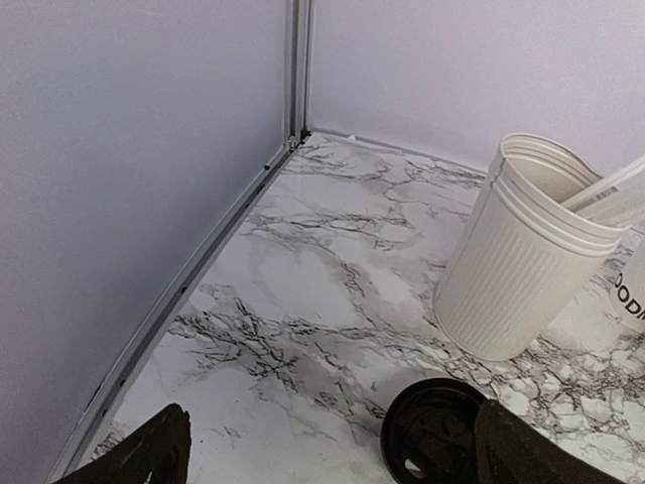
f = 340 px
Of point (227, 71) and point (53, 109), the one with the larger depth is point (227, 71).
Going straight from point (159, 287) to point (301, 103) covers 35.1 centimeters.
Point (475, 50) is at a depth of 38.0 centimeters.
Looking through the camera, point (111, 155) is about 22.0 centimeters away.
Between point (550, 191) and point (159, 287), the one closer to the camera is point (550, 191).
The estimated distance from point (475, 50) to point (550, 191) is 26.4 centimeters.
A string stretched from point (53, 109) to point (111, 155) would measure 6.7 centimeters.
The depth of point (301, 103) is 50.5 centimeters.
